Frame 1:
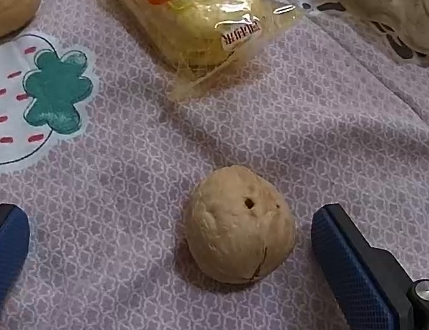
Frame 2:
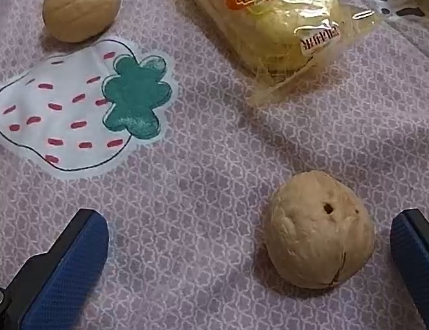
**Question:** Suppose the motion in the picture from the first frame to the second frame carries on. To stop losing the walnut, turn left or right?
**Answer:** right

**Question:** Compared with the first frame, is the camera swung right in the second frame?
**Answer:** no

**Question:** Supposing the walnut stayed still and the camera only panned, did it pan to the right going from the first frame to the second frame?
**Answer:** no

